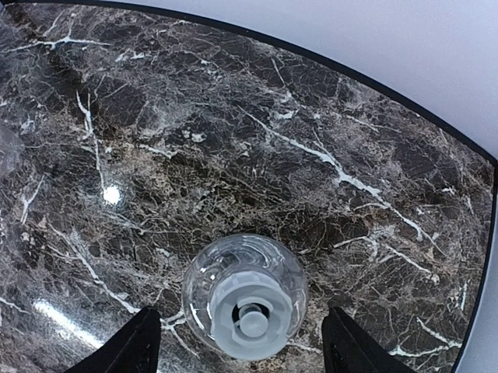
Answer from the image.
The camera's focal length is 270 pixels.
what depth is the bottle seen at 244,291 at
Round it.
Looks like 9 centimeters.

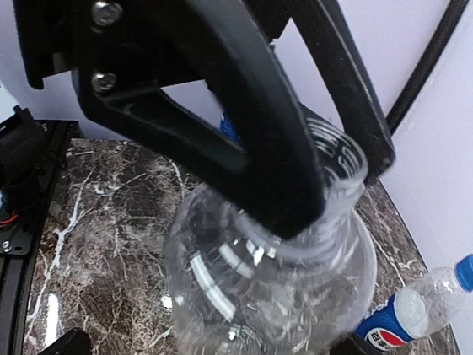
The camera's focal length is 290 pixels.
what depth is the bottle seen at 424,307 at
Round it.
Looks like 21 centimeters.

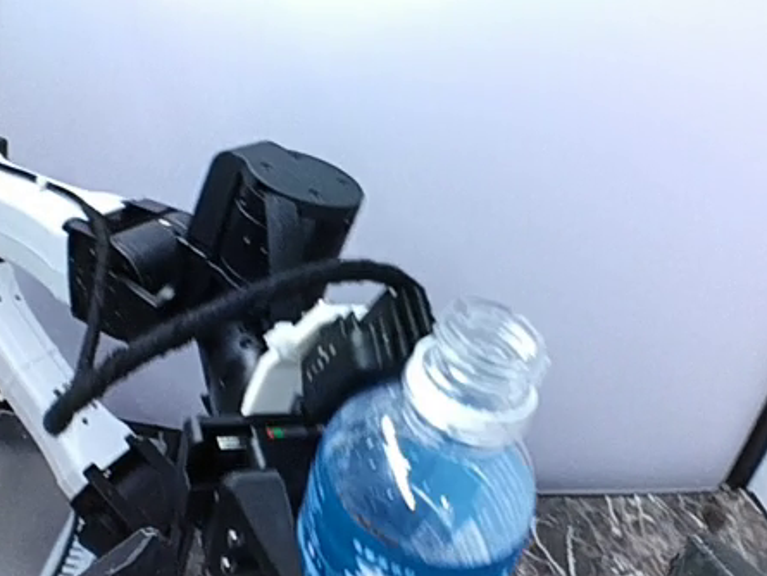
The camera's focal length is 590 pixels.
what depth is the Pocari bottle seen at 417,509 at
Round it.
Looks like 13 centimeters.

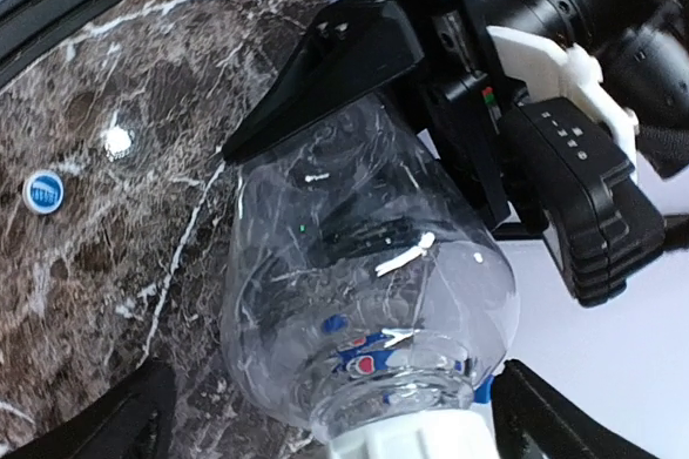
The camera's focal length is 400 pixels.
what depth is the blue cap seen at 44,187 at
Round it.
Looks like 24 centimeters.

